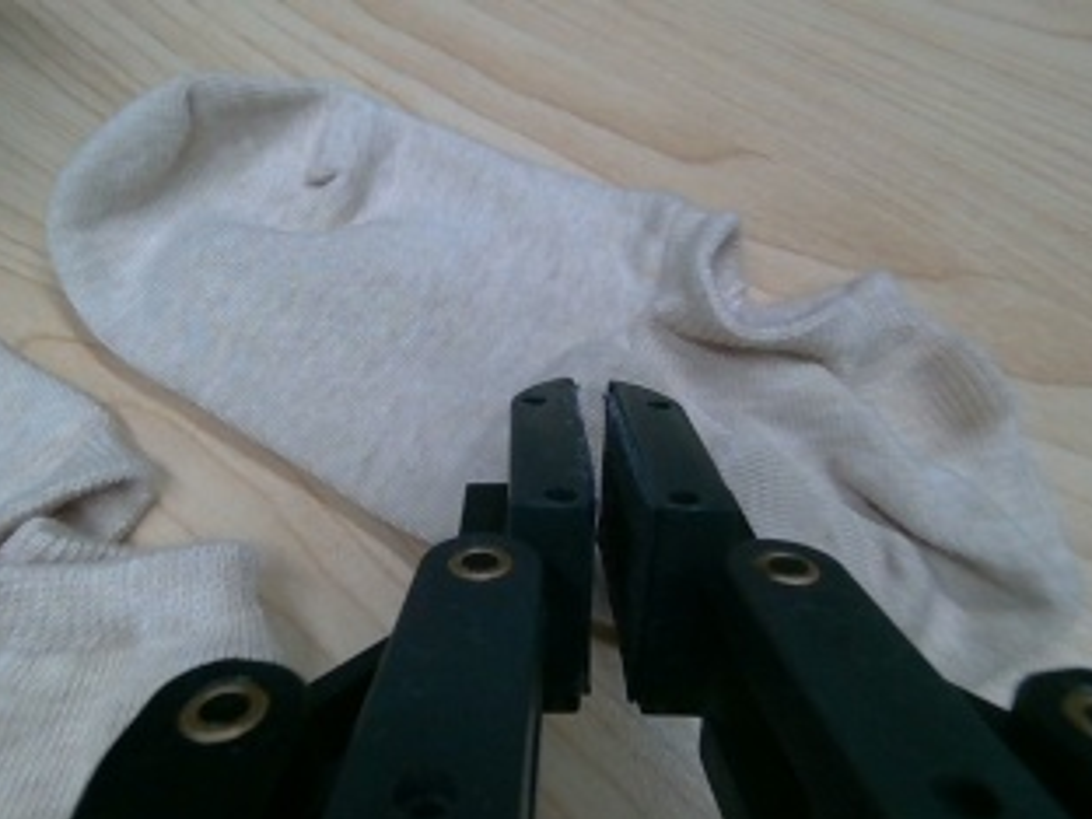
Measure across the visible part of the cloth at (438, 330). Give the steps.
True size ~ 18.0 cm
Endpoints: (55, 204), (1062, 536)
Size in the image = sqrt((1062 - 55)**2 + (536 - 204)**2) = 1060 px
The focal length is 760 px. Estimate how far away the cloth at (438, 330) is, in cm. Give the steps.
Depth = focal length * true size / size in the image = 760 * 18.0 / 1060 = 12.9 cm
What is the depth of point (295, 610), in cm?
11.2
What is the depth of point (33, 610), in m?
0.096
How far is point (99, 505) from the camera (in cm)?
11.2
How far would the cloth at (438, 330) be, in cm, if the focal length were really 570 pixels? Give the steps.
Depth = focal length * true size / size in the image = 570 * 18.0 / 1060 = 9.7 cm
